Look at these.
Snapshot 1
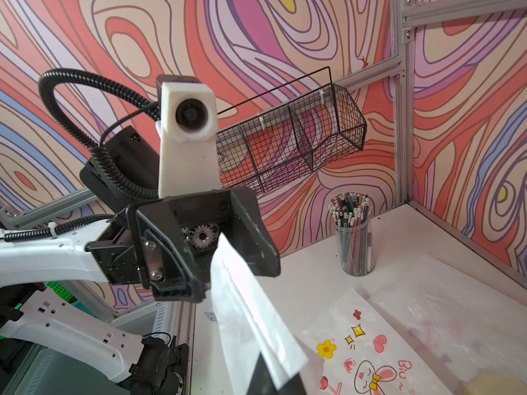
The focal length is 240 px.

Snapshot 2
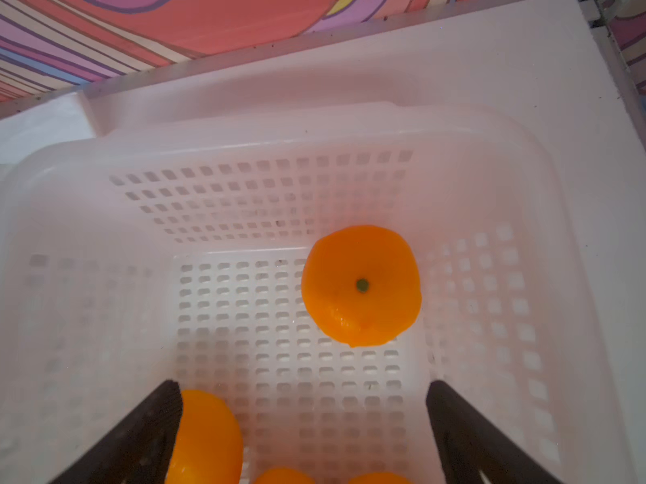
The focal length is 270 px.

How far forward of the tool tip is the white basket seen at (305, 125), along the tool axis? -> 8.0cm.
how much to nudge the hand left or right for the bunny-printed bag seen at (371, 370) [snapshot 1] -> 17.5cm to the right.
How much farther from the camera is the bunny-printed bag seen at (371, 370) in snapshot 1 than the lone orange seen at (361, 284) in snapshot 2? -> 28.7cm.
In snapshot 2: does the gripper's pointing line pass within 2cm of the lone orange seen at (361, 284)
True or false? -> False.
